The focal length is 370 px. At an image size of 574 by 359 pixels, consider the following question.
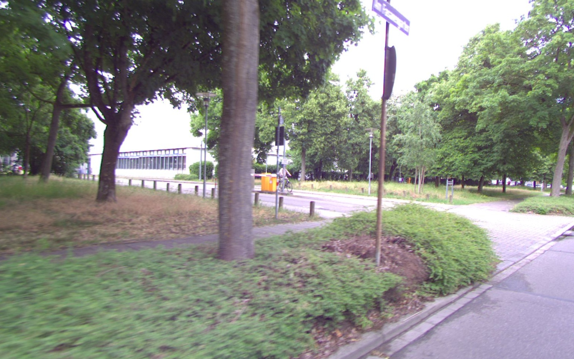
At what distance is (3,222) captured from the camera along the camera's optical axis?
7.31 metres

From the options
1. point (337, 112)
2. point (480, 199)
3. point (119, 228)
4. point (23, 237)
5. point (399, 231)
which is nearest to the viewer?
point (399, 231)

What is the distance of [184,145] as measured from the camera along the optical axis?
47849mm

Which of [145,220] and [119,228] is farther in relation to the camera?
[145,220]

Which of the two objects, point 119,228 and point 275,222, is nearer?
point 119,228

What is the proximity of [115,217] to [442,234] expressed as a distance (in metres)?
7.13

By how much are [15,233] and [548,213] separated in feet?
67.7

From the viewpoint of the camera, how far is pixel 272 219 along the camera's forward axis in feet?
34.7

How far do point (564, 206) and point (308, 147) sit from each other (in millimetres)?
21344

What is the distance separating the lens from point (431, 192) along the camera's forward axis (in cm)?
2373

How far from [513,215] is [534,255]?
29.3ft

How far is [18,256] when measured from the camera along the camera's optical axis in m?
5.55

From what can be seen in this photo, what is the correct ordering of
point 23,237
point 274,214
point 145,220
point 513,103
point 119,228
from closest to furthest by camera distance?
1. point 23,237
2. point 119,228
3. point 145,220
4. point 274,214
5. point 513,103

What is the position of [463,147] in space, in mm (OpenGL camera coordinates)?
(14727, 2580, -30937)

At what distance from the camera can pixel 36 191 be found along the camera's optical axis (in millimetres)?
12104

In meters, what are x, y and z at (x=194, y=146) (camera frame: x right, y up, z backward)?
(-11.67, 4.03, -47.03)

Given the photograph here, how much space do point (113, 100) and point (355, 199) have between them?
13.0 m

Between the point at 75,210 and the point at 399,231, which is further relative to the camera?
the point at 75,210

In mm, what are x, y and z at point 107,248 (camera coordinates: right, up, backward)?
(-3059, -1129, -6384)

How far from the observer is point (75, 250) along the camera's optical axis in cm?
610

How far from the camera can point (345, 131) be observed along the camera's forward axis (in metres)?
33.3

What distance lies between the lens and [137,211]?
30.9 ft

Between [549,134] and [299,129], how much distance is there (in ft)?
66.2
